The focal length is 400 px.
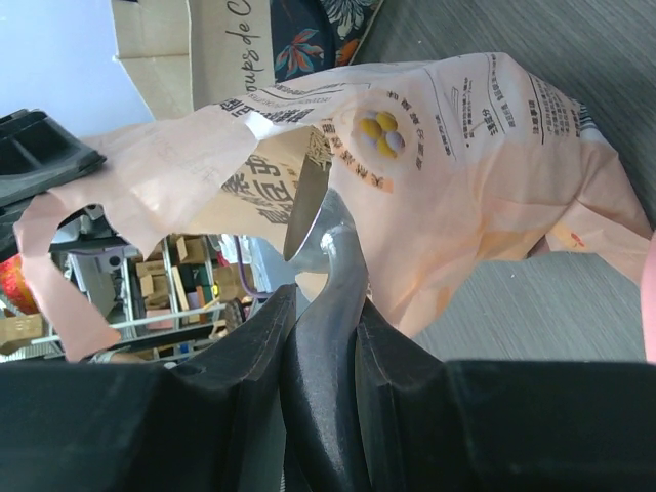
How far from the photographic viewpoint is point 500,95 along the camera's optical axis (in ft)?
0.697

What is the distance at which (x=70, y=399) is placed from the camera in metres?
0.032

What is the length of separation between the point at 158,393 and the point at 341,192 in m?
0.115

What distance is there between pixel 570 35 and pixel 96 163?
296 mm

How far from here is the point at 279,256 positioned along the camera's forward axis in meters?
0.867

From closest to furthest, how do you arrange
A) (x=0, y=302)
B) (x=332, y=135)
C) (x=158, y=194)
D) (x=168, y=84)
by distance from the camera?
(x=332, y=135), (x=158, y=194), (x=168, y=84), (x=0, y=302)

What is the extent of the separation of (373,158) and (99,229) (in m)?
0.553

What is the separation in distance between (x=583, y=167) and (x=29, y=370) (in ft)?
0.853

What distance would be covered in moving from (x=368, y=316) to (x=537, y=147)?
15.6 centimetres

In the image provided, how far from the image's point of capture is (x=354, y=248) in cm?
13.8

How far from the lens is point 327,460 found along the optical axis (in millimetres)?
82

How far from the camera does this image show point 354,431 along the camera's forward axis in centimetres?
8.6

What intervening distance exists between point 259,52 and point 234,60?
0.090ft

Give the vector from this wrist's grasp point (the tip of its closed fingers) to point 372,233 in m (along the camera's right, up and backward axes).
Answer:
(0.019, 0.023, -0.005)

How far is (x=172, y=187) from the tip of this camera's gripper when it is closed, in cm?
9.0

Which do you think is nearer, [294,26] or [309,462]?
[309,462]

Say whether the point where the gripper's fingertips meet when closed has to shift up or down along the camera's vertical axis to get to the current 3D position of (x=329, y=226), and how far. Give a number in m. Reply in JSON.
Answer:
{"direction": "up", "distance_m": 0.025}

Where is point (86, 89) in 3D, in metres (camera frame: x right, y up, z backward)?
(-0.431, 0.277, -0.705)

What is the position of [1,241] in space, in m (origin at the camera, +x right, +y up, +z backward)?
(-0.188, 0.002, -0.228)

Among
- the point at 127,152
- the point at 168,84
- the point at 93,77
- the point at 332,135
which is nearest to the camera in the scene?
the point at 332,135

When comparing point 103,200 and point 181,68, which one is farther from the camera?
point 181,68

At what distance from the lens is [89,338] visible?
0.555 ft

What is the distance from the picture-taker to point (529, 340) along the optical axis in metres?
0.317

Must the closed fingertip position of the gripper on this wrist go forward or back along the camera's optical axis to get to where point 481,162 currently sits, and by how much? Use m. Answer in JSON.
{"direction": "forward", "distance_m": 0.044}

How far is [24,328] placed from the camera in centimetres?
323.7

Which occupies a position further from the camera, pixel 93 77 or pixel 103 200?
pixel 93 77

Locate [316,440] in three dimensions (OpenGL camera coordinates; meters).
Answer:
(-0.003, -0.041, -0.085)
